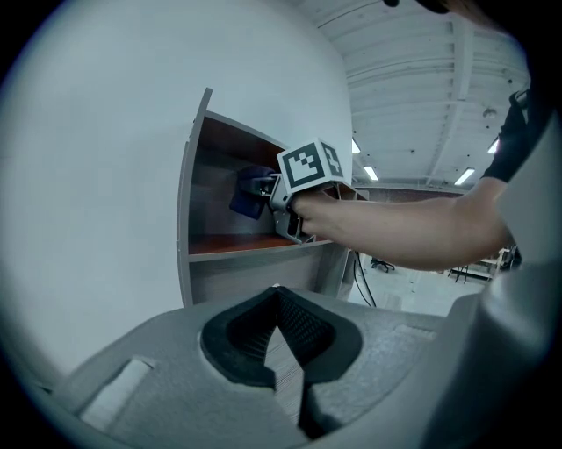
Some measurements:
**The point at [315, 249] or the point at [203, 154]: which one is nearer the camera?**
The point at [203, 154]

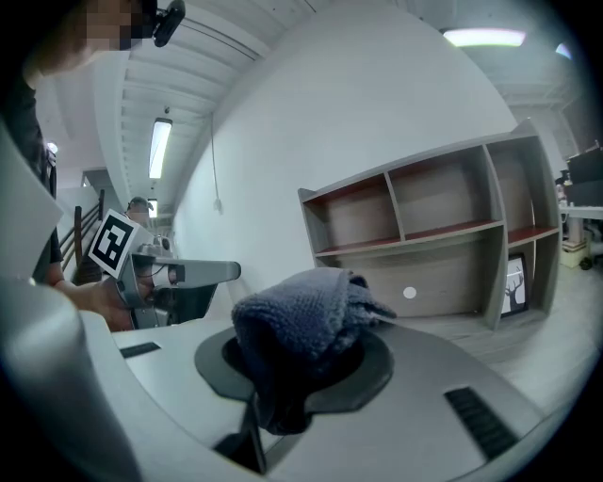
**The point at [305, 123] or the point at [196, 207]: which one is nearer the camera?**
The point at [305, 123]

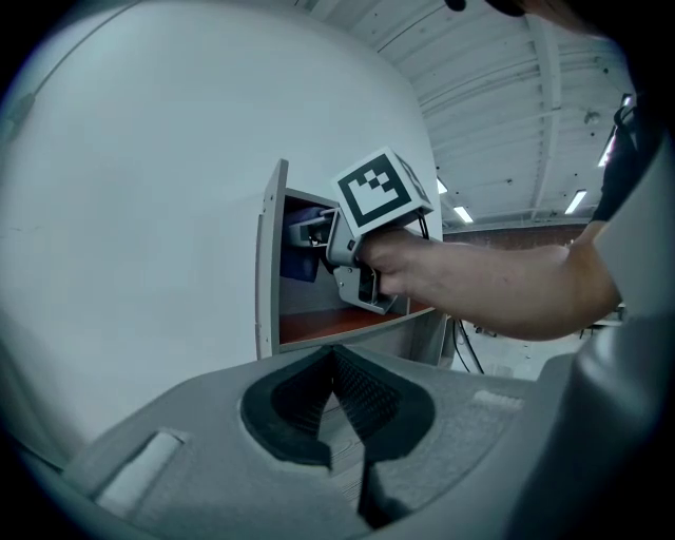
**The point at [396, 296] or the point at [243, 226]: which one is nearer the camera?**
The point at [396, 296]

